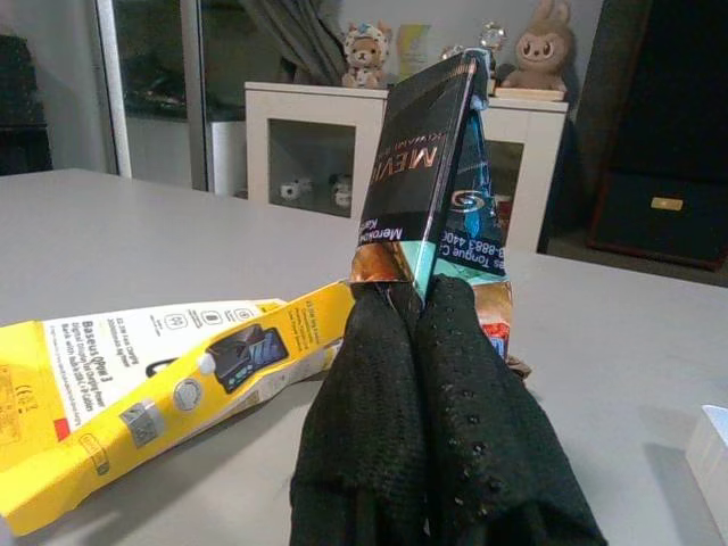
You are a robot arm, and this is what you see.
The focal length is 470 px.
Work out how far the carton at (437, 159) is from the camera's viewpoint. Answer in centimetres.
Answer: 10.4 cm.
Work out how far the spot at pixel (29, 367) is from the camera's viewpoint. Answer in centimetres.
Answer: 23.3 cm.
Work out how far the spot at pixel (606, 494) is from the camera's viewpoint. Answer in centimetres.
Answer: 23.0 cm.
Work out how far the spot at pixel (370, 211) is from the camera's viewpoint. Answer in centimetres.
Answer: 11.8 cm.
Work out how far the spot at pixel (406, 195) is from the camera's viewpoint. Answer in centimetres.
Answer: 10.8 cm.
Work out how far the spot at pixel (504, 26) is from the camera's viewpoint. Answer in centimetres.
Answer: 120.6 cm.
